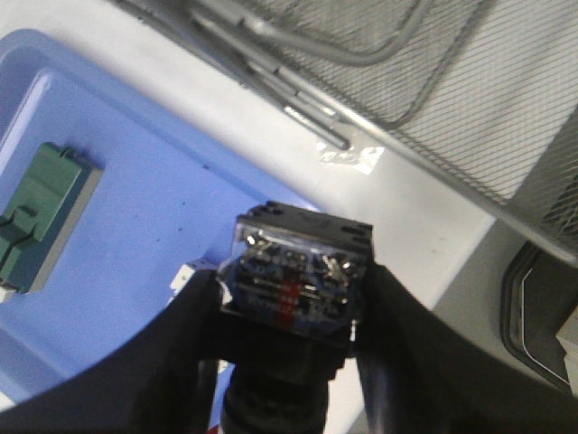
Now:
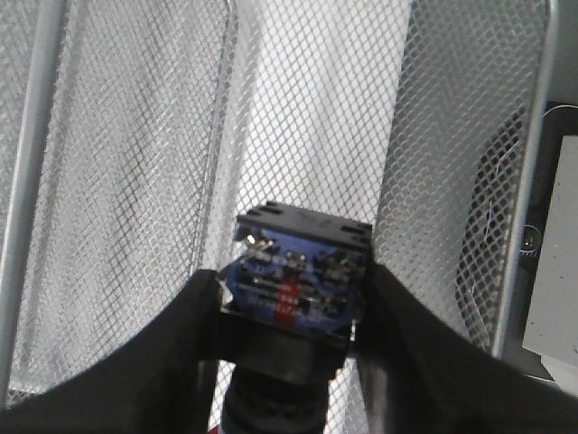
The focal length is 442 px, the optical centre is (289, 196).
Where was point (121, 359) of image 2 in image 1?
on the gripper
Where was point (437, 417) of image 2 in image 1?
on the gripper
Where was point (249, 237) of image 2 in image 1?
moved
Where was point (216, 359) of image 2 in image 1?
on the gripper
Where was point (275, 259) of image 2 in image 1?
moved
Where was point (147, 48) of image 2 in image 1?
out of view
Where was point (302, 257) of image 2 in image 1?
moved
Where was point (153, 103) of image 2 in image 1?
out of view
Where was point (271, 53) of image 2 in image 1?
out of view
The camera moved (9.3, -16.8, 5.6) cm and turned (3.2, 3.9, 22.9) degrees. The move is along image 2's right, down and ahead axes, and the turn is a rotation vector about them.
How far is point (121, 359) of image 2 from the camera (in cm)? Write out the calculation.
In image 1: it moves with the camera, so can't triangulate
Depth ≈ 7.5 cm
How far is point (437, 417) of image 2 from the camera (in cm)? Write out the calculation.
In image 1: it moves with the camera, so can't triangulate
Depth ≈ 6.4 cm
